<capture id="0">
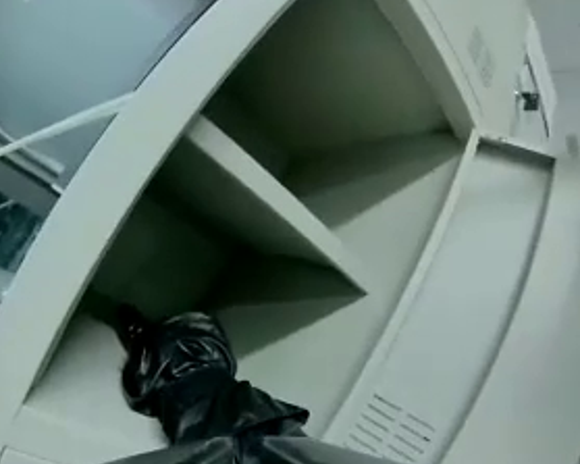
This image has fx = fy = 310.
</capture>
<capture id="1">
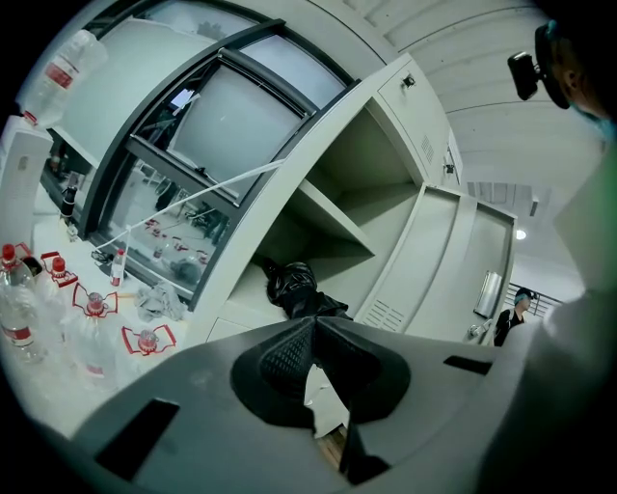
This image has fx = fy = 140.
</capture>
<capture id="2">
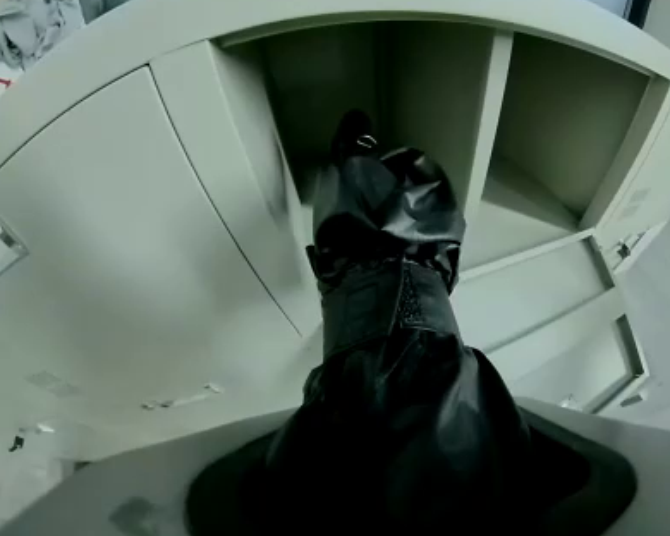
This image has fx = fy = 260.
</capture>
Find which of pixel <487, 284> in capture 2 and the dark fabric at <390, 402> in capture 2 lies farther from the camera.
pixel <487, 284> in capture 2
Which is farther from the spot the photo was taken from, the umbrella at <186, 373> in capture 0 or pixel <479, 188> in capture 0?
pixel <479, 188> in capture 0
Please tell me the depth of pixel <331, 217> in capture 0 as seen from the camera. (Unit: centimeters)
45.9 cm
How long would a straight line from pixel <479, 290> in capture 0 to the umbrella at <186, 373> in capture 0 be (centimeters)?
27.1 cm
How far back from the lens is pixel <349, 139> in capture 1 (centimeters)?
32.2 cm
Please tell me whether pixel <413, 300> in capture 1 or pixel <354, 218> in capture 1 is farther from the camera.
pixel <354, 218> in capture 1
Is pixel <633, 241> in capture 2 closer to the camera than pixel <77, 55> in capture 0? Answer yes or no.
yes
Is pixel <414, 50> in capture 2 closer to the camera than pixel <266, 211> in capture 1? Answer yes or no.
no
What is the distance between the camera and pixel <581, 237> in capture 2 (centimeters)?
26.8 cm
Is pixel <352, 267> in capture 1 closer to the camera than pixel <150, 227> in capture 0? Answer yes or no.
yes
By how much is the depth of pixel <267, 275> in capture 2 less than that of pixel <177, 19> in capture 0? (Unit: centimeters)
74.1 cm
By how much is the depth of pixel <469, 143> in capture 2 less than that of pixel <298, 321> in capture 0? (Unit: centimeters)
15.7 cm
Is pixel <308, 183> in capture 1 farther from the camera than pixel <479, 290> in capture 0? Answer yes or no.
no
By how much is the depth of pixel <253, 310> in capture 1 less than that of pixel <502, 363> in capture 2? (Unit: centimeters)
5.6 cm
